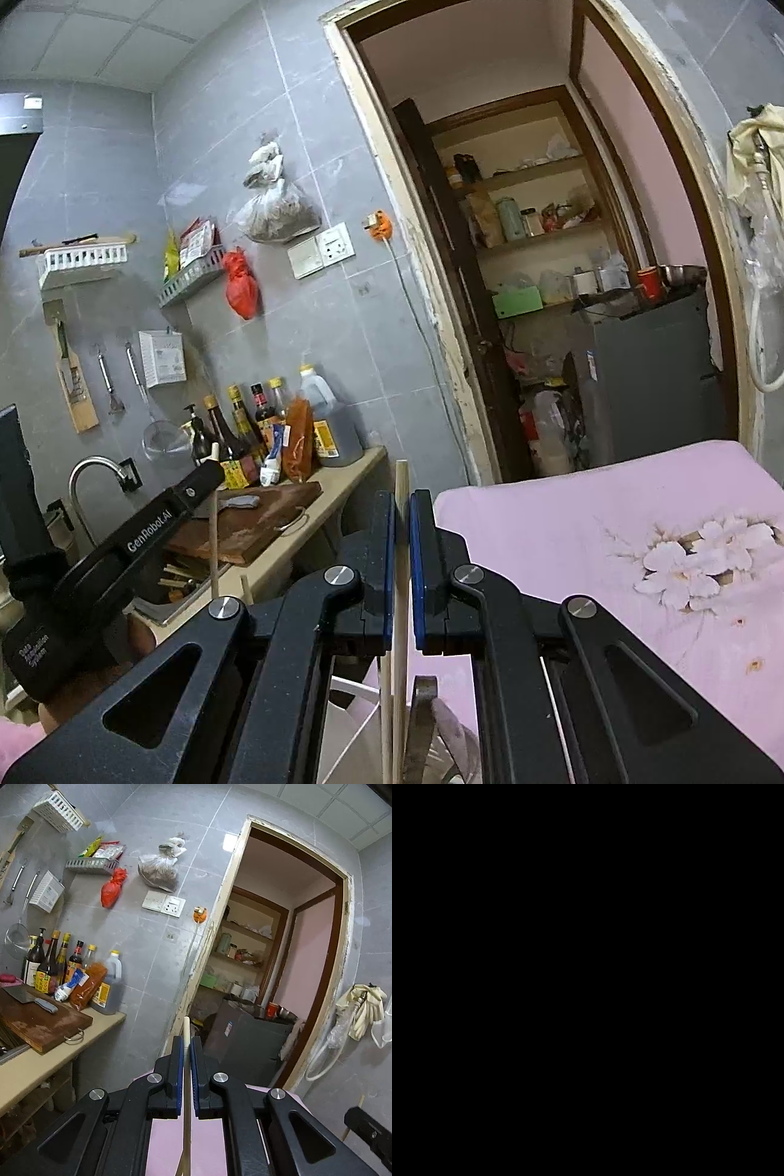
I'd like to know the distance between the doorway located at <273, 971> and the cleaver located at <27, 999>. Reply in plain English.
Measured point to point, the doorway located at <273, 971> and the cleaver located at <27, 999> are 209.9 cm apart.

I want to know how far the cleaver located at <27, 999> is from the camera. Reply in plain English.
As far as I can tell, the cleaver located at <27, 999> is 41.5 cm from the camera.

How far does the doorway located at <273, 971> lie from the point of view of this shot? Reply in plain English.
Looking through the camera, the doorway located at <273, 971> is about 196.0 cm away.

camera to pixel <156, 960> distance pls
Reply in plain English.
The distance from the camera to pixel <156, 960> is 75.2 cm.

